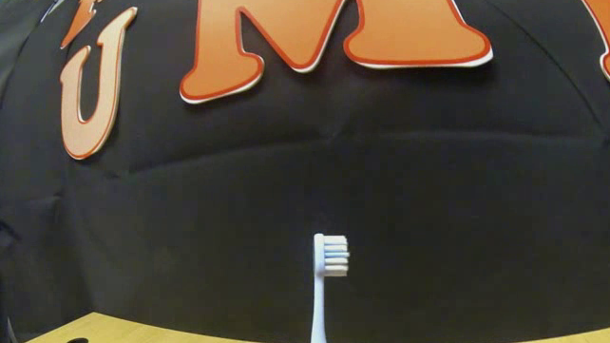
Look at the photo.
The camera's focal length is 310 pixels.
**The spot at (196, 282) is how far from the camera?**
0.417m

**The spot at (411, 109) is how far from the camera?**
0.336m

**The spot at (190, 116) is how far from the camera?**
0.432m

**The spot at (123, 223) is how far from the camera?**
0.483m

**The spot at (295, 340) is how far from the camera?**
0.358m

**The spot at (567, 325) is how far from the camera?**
0.253m

